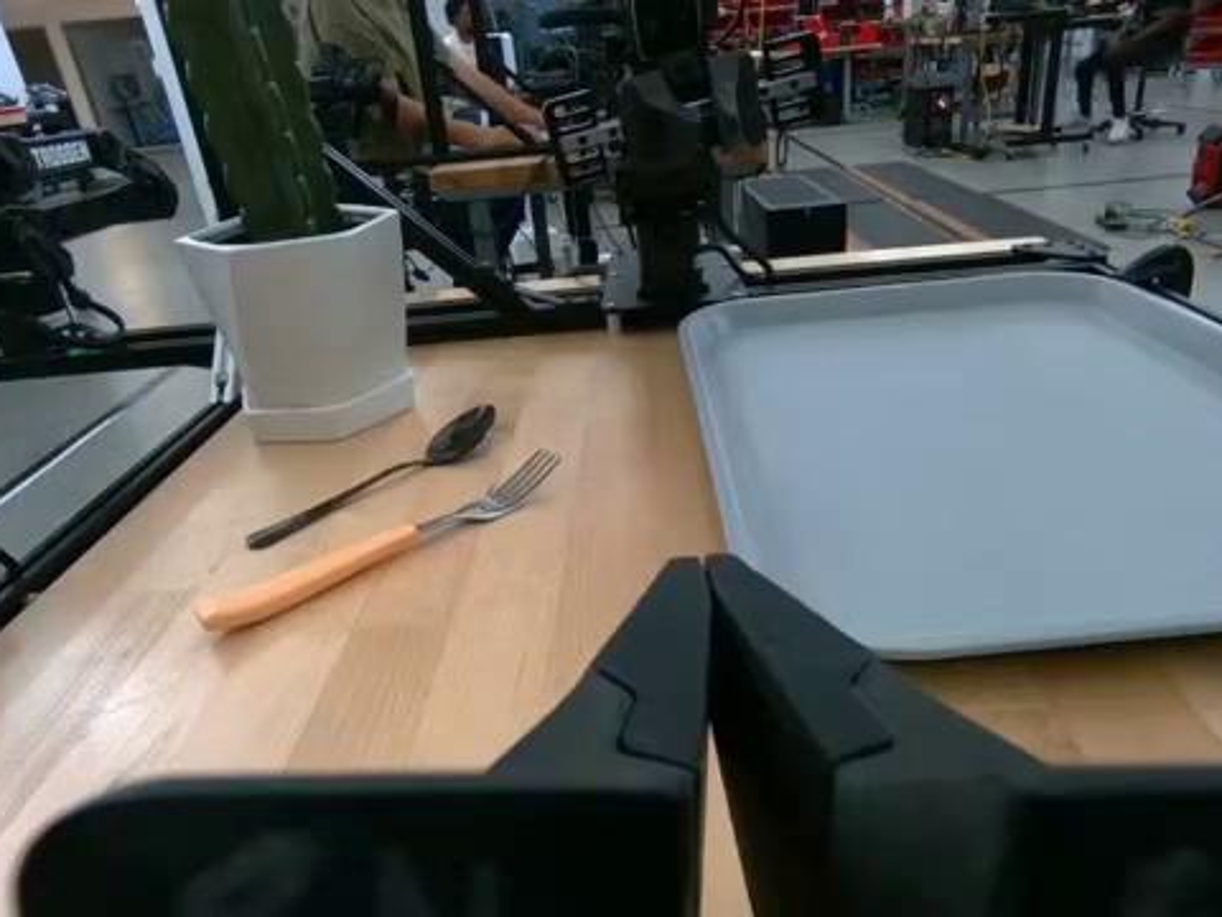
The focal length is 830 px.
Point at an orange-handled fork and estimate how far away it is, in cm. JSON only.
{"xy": [232, 610], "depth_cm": 37.1}
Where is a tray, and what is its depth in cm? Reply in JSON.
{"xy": [1029, 467], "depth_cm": 43.9}
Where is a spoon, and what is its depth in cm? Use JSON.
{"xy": [459, 436], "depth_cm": 52.7}
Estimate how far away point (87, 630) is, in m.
0.389
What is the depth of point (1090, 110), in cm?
483.8
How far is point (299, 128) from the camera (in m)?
0.521
